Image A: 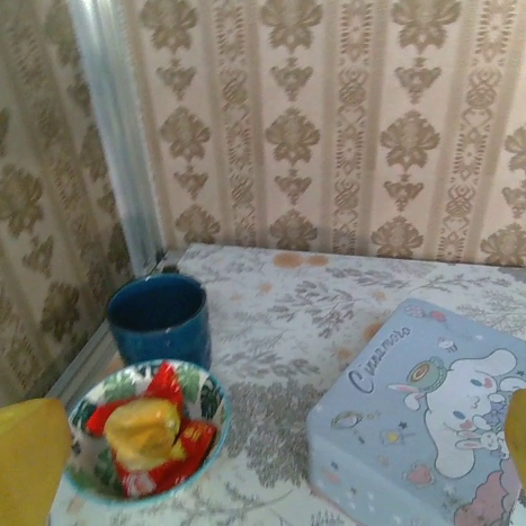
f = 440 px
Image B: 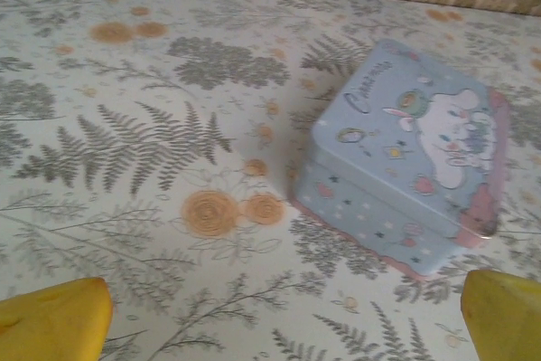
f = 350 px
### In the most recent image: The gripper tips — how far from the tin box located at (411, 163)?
It measures 16.2 cm.

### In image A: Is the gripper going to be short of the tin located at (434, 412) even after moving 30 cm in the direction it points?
no

